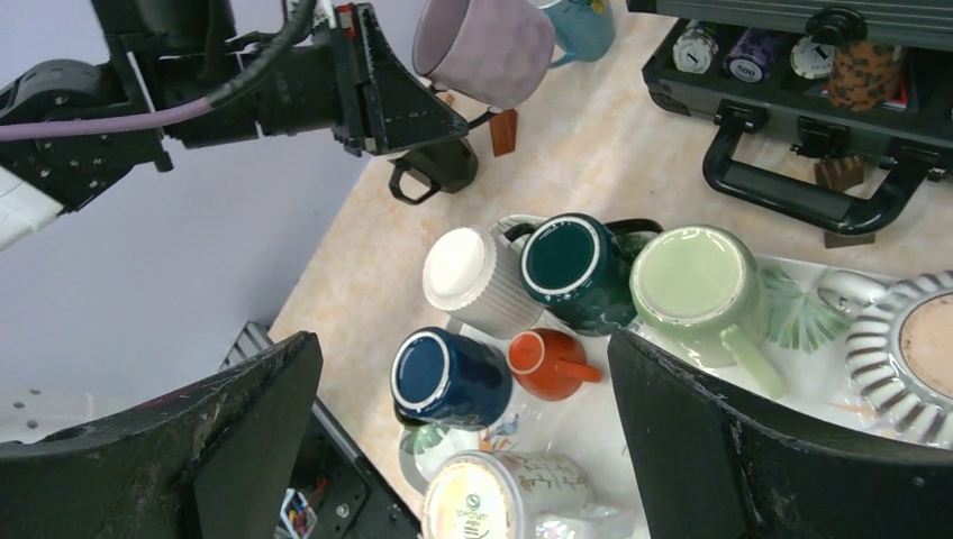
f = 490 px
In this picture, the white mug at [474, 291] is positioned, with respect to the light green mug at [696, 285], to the left.
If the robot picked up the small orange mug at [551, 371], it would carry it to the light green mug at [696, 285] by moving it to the right in the frame.
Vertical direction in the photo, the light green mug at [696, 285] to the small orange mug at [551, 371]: down.
